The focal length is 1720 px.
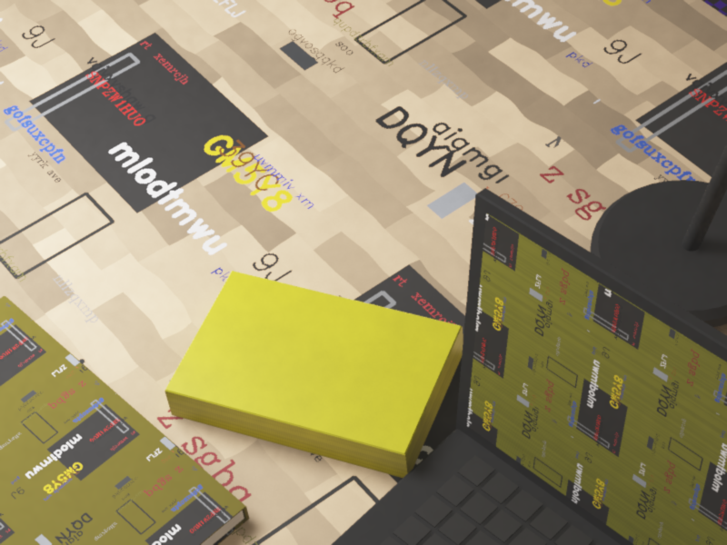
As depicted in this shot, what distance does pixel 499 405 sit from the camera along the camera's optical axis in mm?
1020

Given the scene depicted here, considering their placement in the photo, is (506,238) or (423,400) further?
(423,400)

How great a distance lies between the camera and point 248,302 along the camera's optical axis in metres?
1.13

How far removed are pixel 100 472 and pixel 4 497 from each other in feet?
0.20

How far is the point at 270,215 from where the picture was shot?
121.4 centimetres

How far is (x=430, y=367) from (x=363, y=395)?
0.05 m

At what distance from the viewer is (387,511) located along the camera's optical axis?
1030 millimetres

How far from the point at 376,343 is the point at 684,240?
21.6 cm

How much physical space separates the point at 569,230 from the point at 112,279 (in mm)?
316

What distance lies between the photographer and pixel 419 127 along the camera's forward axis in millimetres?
1258

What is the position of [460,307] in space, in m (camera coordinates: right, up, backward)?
(0.064, -0.023, -1.144)

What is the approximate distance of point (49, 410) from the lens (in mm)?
1100

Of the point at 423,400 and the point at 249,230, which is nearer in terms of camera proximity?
the point at 423,400

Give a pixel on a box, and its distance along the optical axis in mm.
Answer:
(317,372), 1083 mm

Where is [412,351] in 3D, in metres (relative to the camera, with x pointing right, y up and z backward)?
(0.031, -0.050, -1.088)

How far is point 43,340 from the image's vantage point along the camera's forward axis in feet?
3.73

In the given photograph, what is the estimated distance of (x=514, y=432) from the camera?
3.352 feet

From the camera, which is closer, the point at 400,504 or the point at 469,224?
the point at 400,504
